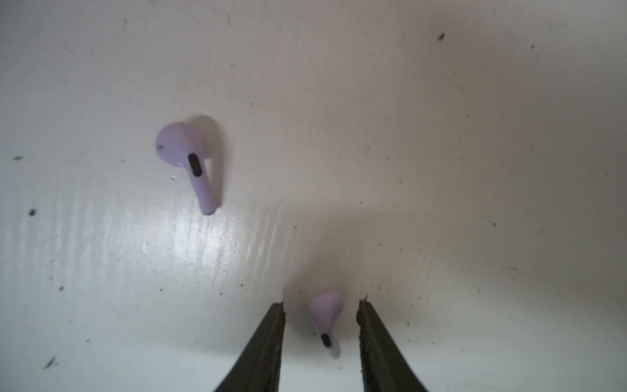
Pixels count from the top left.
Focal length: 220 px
Prompt: the depth at the point at (67, 328)? A rough figure will do.
Response: 89 mm

Prompt: Let me know the depth of the point at (123, 279). A rough figure will do.
Response: 88 mm

Prompt: Is the camera more than 200 mm away from the point at (494, 121)?
Response: no

Prompt: Need depth of the point at (409, 203) from the camera. A rough figure will do.
Response: 101 mm

Prompt: If I'm looking through this camera, how far away is the point at (317, 265)? A rough figure will do.
Response: 101 mm

Prompt: At what distance from the camera does the point at (131, 288) appear? A rough figure will do.
Response: 89 mm

Prompt: Find the distance between the point at (191, 271) and the camera. A rough figure will do.
Response: 92 mm

